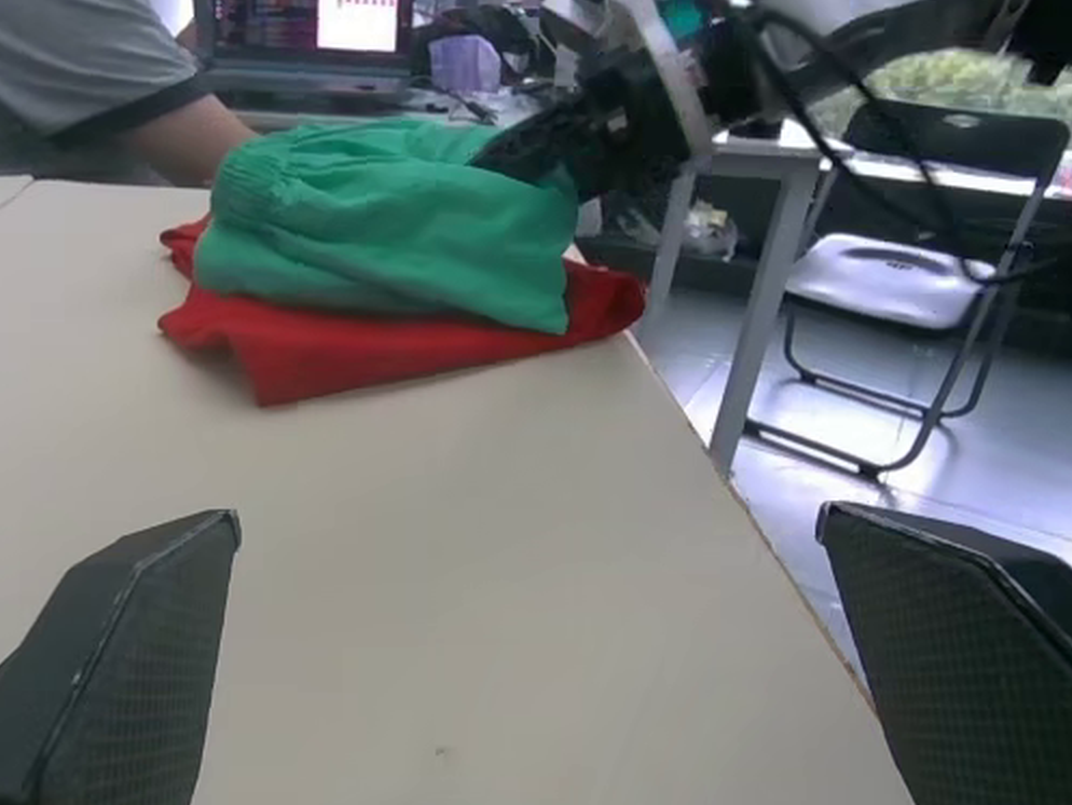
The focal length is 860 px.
The vector from the red fabric at (298, 352) to the cloth at (376, 216) has a length of 3 inches.
At its longest, the cloth at (376, 216) measures roughly 7 inches.
